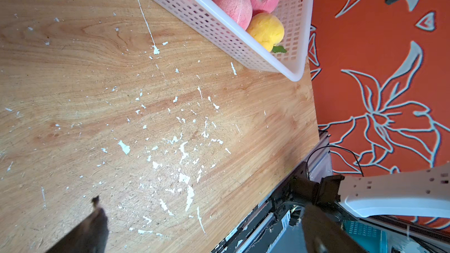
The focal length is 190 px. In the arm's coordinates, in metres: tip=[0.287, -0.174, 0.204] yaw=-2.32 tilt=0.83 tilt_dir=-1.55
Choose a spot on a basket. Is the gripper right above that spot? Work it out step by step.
Basket: pixel (185, 5)
Going straight down, the gripper lands at: (109, 162)
Error right in the image ≈ 0.073 m
Error up in the image ≈ 0.191 m
Image right, in the arm's axes = (cos(yaw), sin(yaw)) = (cos(-2.32), sin(-2.32)) = (-0.681, -0.732)
Image up, in the arm's axes = (-sin(yaw), cos(yaw)) = (0.732, -0.681)
Move = error right * image right + error up * image up = 0.073 * (-0.681, -0.732) + 0.191 * (0.732, -0.681) = (0.090, -0.184) m
Goal = tip + move = (0.287, -0.174) + (0.090, -0.184) = (0.377, -0.358) m
Length of the move = sqrt(0.090^2 + (-0.184)^2) = 0.205 m
Lined up (within 0.02 m)? 0.205 >= 0.02, so no
